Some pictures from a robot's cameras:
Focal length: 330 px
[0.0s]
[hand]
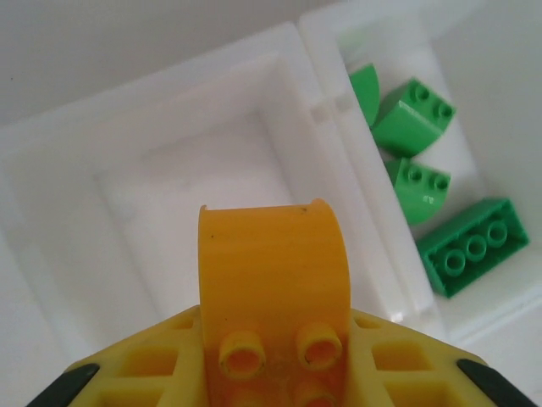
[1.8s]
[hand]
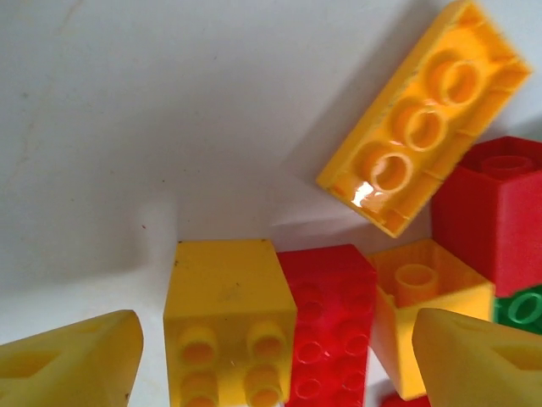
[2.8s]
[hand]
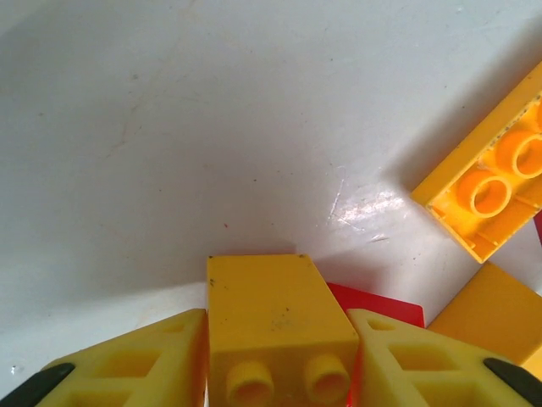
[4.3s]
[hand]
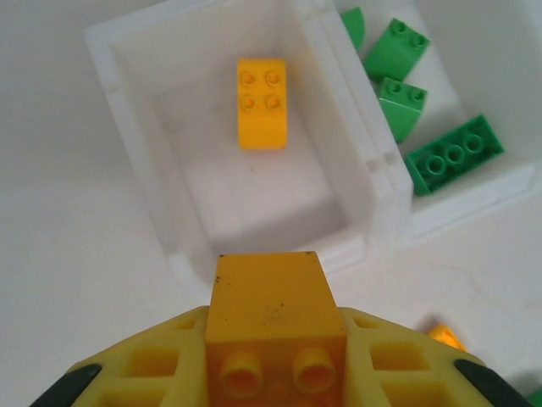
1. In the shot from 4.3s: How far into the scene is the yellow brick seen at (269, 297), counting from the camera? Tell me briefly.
Close to 8.2 cm.
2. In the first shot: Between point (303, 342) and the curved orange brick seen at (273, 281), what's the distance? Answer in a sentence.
It comes to 1.4 cm.
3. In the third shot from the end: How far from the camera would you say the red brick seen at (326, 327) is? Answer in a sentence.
Its depth is about 10.7 cm.
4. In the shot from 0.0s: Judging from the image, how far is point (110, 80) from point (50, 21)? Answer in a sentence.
It's about 4.3 cm.
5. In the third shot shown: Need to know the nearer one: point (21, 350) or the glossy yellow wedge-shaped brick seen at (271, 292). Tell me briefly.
Looks like the glossy yellow wedge-shaped brick seen at (271, 292).
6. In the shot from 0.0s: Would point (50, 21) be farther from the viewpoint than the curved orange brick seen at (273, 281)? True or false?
True.
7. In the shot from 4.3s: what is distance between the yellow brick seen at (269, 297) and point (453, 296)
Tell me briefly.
Just about 22.0 cm.
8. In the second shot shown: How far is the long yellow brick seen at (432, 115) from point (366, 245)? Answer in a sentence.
It comes to 5.1 cm.
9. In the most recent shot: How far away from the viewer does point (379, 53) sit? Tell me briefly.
Roughly 23.4 cm.
